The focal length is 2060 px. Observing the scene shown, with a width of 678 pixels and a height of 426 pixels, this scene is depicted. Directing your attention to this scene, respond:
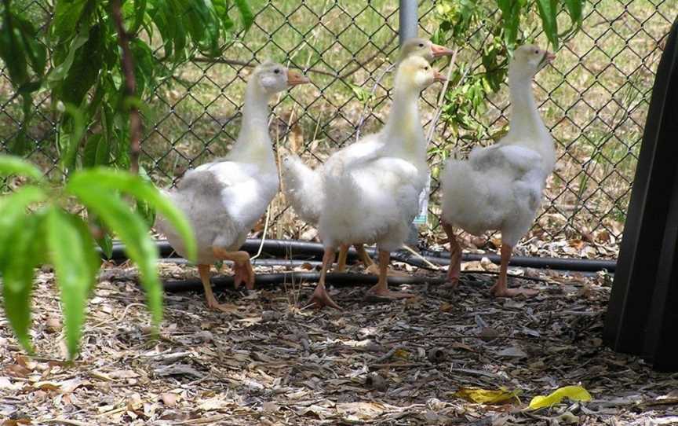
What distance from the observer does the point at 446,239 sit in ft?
38.5

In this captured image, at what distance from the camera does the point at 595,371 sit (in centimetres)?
718

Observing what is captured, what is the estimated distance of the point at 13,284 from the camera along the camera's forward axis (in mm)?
1635

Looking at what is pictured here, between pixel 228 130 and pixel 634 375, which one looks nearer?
pixel 634 375

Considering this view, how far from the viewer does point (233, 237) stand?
9086 mm

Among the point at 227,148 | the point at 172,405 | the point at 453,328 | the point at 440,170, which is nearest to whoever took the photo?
the point at 172,405

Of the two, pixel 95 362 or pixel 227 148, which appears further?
pixel 227 148

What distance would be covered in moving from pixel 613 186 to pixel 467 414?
644cm

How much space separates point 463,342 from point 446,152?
3455mm

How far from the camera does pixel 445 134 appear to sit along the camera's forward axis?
12992 mm

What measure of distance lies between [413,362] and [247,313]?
169cm

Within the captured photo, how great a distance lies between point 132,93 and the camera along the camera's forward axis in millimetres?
2447

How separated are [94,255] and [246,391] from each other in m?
5.18

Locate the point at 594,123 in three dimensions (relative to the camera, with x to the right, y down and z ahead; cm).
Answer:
(176, -61, 1422)

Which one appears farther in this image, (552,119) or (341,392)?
(552,119)

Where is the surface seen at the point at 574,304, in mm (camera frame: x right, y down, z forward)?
(1031, 400, 9008)

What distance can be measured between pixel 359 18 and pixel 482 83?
16.4 feet

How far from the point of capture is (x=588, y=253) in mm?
11437

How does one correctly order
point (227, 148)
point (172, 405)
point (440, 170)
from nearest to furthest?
point (172, 405) < point (440, 170) < point (227, 148)

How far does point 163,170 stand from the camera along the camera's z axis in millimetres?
12844

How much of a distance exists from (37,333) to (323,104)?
7294mm

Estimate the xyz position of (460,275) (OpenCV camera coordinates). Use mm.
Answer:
(600, 309, 10203)

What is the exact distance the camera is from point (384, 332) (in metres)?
8.42
